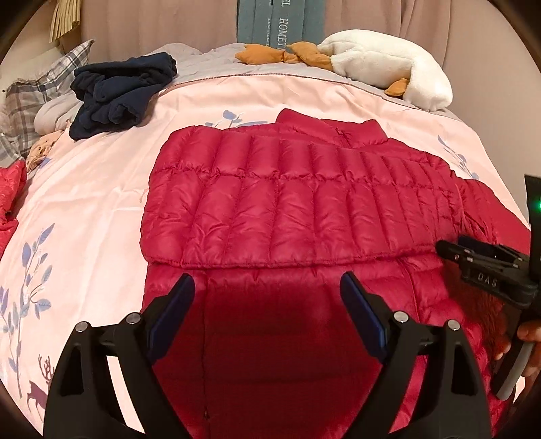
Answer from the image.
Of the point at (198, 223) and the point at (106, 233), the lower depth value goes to the point at (198, 223).
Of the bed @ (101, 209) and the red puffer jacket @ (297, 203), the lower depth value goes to the red puffer jacket.
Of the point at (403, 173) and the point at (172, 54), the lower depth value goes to the point at (403, 173).
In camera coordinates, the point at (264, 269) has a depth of one hundred fifty-two millimetres.
